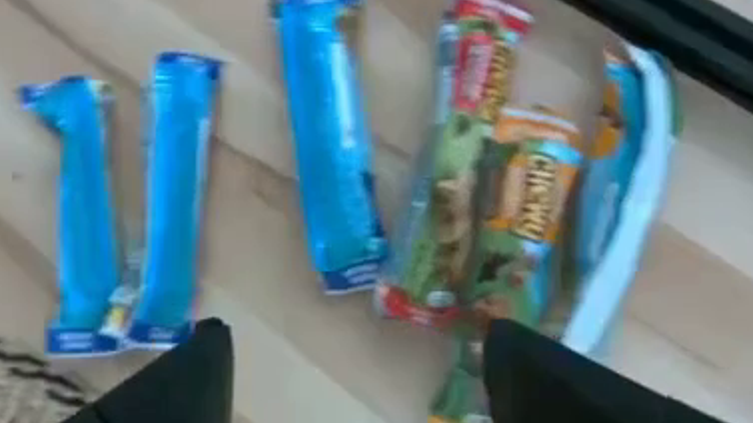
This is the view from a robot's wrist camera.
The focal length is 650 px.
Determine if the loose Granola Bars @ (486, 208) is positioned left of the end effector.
No.
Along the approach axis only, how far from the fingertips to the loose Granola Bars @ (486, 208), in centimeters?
14.0
